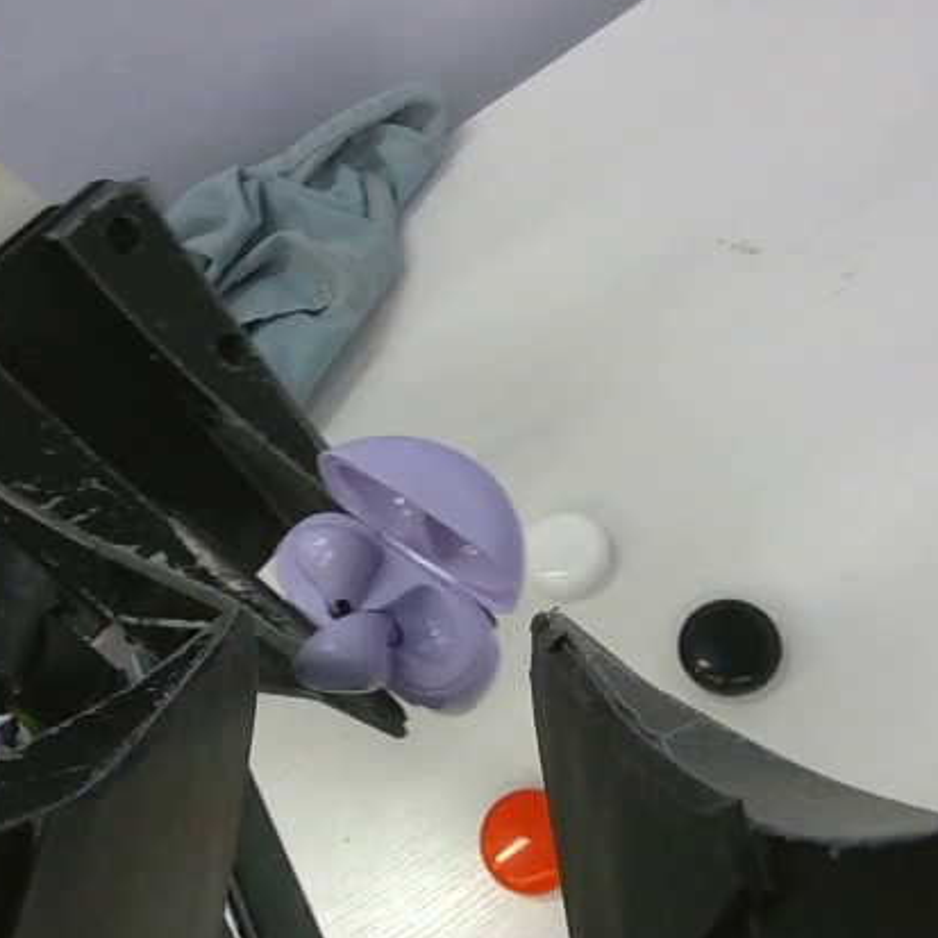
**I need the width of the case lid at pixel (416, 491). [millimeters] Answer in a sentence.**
The estimated width of the case lid at pixel (416, 491) is 20 millimeters.

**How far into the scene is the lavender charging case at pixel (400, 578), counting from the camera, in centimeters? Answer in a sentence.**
The camera sees the lavender charging case at pixel (400, 578) at a depth of 16.1 centimeters.

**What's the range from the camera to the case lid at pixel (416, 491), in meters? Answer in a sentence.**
The distance between the lens and the case lid at pixel (416, 491) is 0.154 meters.

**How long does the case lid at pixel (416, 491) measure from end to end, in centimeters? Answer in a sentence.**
The real-world length of the case lid at pixel (416, 491) comes to approximately 3.9 centimeters.

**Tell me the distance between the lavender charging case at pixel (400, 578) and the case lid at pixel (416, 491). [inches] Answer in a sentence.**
The straight-line distance between the lavender charging case at pixel (400, 578) and the case lid at pixel (416, 491) is 0.7 inches.

